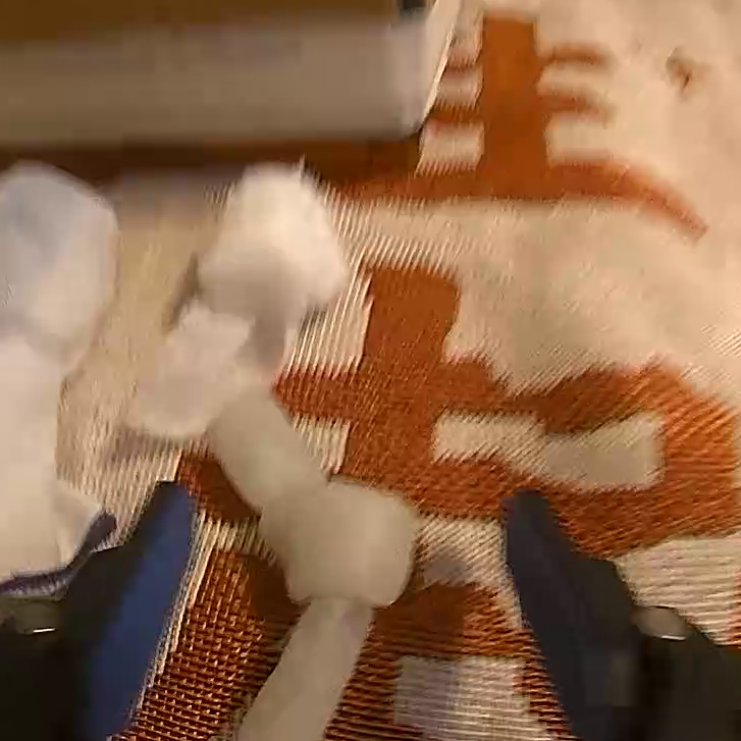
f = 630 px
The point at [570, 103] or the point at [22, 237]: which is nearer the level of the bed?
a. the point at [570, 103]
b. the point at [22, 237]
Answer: a. the point at [570, 103]
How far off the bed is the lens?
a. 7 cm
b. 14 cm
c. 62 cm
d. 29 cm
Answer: b. 14 cm
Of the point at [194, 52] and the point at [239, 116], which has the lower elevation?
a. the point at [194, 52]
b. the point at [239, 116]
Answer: b. the point at [239, 116]
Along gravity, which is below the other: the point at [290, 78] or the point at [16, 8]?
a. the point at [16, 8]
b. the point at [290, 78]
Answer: b. the point at [290, 78]
